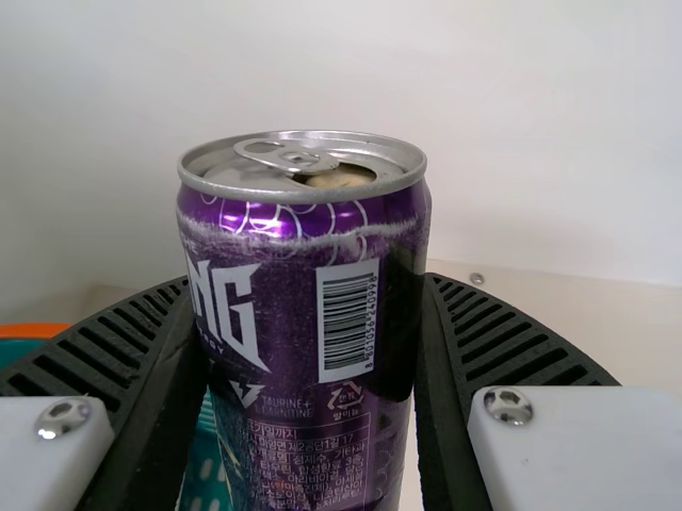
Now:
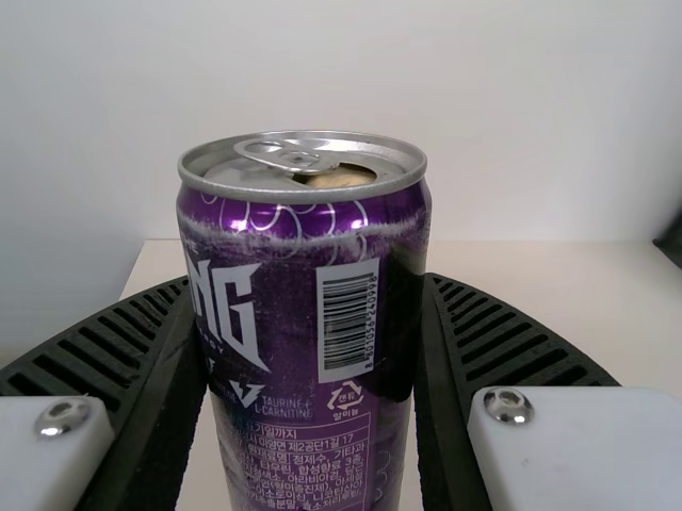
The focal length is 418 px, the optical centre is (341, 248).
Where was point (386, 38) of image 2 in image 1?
[570, 140]
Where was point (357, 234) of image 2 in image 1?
moved
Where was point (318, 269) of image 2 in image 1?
moved
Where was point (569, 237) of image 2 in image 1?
out of view
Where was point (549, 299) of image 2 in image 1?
[656, 355]
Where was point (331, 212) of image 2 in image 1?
moved
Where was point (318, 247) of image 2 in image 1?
moved
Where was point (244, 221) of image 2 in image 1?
moved
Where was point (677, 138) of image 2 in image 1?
out of view
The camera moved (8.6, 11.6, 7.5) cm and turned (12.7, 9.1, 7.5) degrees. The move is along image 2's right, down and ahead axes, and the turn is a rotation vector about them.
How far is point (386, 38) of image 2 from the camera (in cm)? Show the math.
Same point in image 1: (570, 140)
Lens distortion: small
With the camera's turn undone = (570, 140) rotated by (-12.7, -9.1, -7.5) degrees = (475, 217)
Shift in y = 217 − 38 = 179 px
Pixels from centre = 217 − 248 = -31 px
Depth = (focal length × move down − pixels from centre × move ahead) ÷ shift = (418 × 11.6 − (-31) × 7.5) ÷ 179 = (4848.8 − (-232.5)) ÷ 179 = 5081.3 ÷ 179 = 28.4 cm
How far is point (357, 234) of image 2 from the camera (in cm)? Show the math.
Same point in image 1: it moved, so can't triangulate
Depth by eye ≈ 7.7 cm
